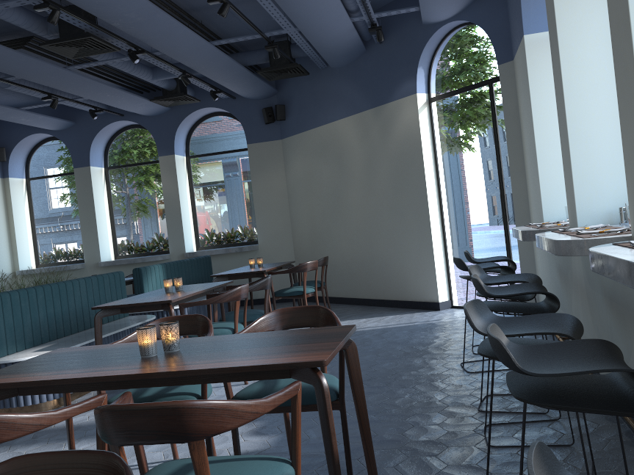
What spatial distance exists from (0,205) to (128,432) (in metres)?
11.2

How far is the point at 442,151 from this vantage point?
7.97 metres

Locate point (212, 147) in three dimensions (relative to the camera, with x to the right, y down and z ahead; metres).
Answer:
(-1.84, -1.58, 11.49)

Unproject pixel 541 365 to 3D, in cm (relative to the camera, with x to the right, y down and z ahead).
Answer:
(64, 36, 184)

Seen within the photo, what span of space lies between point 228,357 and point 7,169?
35.6 feet

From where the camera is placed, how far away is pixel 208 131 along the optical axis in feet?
37.7

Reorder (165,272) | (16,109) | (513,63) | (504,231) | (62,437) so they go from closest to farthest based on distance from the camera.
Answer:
1. (62,437)
2. (513,63)
3. (504,231)
4. (165,272)
5. (16,109)

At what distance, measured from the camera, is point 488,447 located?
244 cm

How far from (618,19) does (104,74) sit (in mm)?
8378

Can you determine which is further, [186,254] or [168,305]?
[186,254]

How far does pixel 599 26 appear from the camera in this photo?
413cm

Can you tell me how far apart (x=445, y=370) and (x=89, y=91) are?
6487 mm

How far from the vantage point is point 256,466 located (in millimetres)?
2027

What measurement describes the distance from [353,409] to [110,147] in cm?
909

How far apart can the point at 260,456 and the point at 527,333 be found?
0.98 m

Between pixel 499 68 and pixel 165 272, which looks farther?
pixel 165 272

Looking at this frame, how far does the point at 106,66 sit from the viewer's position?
937 cm

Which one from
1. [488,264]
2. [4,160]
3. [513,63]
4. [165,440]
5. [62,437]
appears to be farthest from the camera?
[4,160]

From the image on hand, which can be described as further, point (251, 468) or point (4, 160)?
point (4, 160)

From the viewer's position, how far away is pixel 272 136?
423 inches

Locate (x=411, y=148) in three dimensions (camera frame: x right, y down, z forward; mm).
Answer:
(1177, -1112, 8129)

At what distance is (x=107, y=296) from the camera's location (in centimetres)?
674

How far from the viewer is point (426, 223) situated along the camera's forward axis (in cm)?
803
